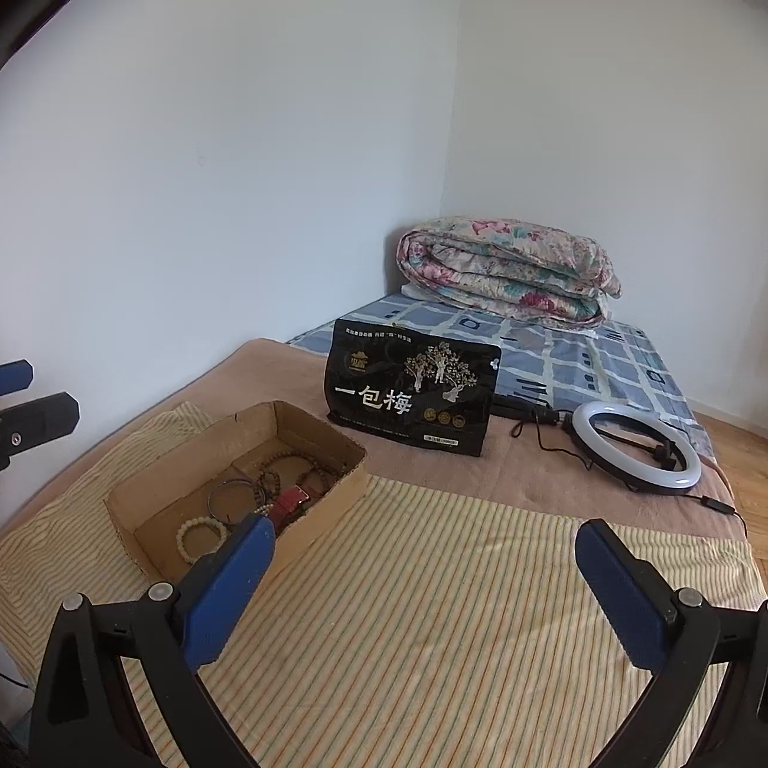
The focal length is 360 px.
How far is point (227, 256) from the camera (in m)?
0.579
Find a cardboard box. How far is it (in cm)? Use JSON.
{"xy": [164, 494], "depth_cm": 32.8}
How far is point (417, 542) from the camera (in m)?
0.361
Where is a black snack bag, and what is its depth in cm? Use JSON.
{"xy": [404, 385], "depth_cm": 49.6}
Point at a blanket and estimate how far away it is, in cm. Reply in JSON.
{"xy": [555, 278], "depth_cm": 105.1}
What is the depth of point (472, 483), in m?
0.455
